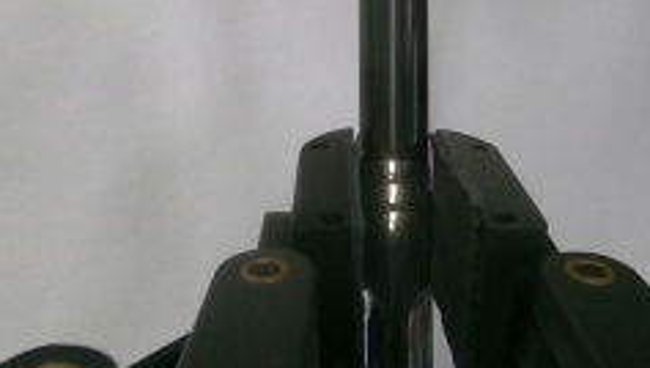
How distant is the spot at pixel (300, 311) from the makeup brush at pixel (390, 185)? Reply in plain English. The distance separating the makeup brush at pixel (390, 185) and the spot at pixel (300, 311) is roughly 1.3 in.
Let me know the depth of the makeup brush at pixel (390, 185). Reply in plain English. The depth of the makeup brush at pixel (390, 185) is 3.9 in.
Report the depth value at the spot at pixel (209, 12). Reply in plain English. Along the camera's viewing axis, the spot at pixel (209, 12) is 7.3 in out.
